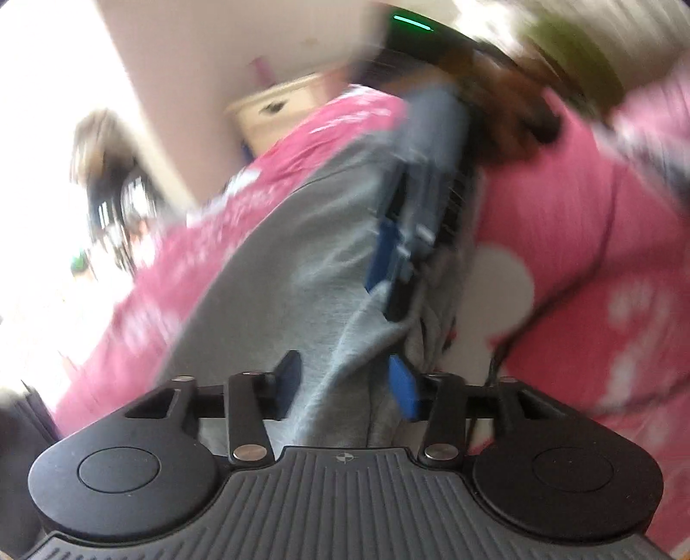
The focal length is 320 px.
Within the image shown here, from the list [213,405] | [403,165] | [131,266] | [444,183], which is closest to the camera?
[213,405]

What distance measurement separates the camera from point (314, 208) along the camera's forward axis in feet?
1.229

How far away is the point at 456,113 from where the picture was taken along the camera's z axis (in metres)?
0.150

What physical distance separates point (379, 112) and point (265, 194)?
13.75 inches

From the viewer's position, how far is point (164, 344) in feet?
1.087

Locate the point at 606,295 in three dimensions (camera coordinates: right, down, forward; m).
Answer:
(0.214, 0.010, 0.204)

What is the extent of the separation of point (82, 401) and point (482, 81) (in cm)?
54.1

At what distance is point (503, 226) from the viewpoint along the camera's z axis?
295 millimetres

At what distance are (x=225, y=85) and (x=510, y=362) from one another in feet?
5.819

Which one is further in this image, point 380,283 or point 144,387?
point 144,387

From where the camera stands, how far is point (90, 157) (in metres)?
1.168

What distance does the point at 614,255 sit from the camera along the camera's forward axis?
0.732 ft

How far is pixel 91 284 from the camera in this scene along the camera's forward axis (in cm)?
152.9

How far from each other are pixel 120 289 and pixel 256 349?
1.915 m

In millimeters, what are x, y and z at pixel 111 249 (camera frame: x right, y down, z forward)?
(-1416, -210, 1573)

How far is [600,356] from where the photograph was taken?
0.576 ft

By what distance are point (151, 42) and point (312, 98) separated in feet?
2.917

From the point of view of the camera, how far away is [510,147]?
174 millimetres

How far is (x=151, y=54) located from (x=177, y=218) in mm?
893

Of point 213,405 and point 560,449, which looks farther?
point 213,405

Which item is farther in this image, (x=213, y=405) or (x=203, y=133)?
(x=203, y=133)

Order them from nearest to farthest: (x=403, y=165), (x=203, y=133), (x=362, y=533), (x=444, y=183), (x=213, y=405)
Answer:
(x=362, y=533) → (x=213, y=405) → (x=444, y=183) → (x=403, y=165) → (x=203, y=133)

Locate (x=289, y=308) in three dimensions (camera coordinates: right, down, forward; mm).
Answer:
(-52, 22, 290)
